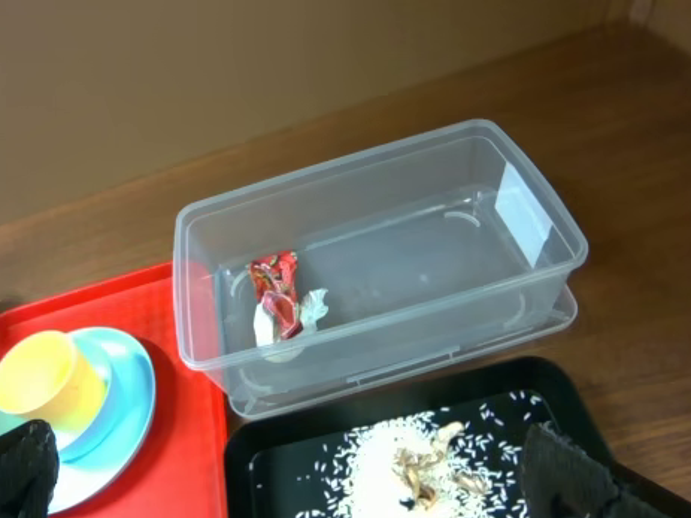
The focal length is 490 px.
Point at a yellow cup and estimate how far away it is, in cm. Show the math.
Position in the image: (48, 387)
Opposite edges: (0, 361), (104, 396)
Apparent span = √((104 - 0)² + (396 - 361)²) = 110 px
Real span ≈ 9.3 cm
Depth = focal length · real span / apparent span = 490 · 9.3 / 110 = 41.4 cm
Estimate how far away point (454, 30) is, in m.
0.626
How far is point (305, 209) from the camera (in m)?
0.496
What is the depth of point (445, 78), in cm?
67.1
